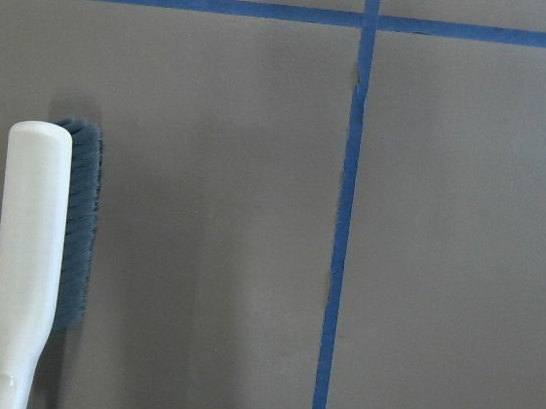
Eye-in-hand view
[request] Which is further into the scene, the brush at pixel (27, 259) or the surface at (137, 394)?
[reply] The surface at (137, 394).
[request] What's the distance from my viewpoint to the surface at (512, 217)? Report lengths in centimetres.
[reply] It's roughly 32 cm from the lens.
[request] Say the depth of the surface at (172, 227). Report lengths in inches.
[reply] The camera is 13 in from the surface at (172, 227).
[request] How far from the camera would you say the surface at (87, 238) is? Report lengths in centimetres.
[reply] 33 cm, roughly.
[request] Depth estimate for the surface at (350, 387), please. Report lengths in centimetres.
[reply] That's 33 cm.
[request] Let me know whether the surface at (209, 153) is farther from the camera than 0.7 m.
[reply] No
